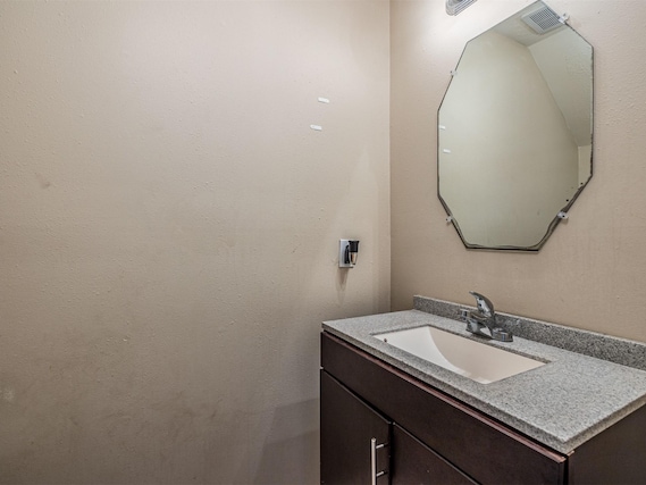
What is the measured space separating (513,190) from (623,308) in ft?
1.60

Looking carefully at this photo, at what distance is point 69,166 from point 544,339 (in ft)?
5.55

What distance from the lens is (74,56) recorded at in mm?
1104

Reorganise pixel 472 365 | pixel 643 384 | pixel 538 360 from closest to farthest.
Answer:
pixel 643 384, pixel 538 360, pixel 472 365

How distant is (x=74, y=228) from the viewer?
3.63 ft

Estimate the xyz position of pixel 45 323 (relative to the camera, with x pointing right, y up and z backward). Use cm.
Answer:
(-94, -27, -108)

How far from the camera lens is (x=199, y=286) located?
4.27ft

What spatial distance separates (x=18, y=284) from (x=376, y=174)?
59.4 inches

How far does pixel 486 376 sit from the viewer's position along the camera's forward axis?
1120 mm

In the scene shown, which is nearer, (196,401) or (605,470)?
(605,470)

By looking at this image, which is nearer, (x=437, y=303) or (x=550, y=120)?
(x=550, y=120)

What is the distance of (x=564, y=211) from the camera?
1075mm

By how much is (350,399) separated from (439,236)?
2.56ft

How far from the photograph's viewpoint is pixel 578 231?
105 centimetres

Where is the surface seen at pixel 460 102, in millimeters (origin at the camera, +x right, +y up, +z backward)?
(566, 580, -1401)

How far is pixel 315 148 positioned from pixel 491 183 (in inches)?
29.5

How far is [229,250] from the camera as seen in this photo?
136cm

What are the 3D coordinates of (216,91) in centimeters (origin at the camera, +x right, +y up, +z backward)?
(-44, 61, -133)

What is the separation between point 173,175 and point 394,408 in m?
1.11

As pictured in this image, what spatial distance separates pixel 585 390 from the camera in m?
0.78

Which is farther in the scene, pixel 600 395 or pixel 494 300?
pixel 494 300

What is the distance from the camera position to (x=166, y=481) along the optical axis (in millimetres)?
1253

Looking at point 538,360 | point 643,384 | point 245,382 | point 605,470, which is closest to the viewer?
point 605,470
